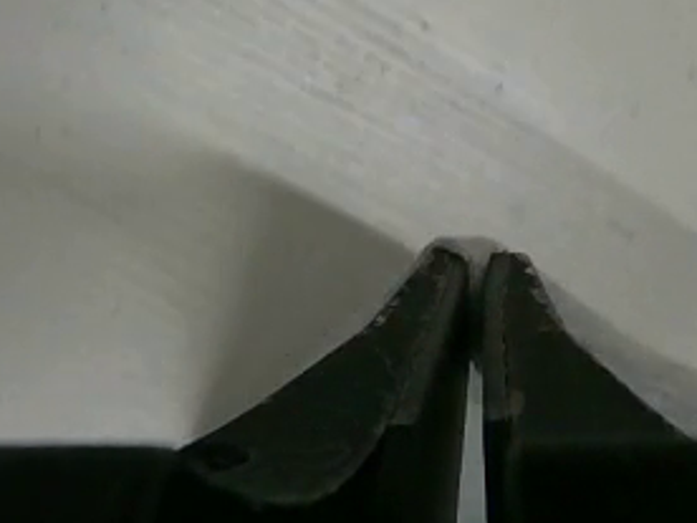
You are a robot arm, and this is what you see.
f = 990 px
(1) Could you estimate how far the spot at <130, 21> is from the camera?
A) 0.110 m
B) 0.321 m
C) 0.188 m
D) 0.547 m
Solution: C
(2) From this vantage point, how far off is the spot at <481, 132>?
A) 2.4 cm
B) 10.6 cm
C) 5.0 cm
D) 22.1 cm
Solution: D
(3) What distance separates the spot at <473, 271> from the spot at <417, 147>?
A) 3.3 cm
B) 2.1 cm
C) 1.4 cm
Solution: A
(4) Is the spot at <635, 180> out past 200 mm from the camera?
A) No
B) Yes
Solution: B
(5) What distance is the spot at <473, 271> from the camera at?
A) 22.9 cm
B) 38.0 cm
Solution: A
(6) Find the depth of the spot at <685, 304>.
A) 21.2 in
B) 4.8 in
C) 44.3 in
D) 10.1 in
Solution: D
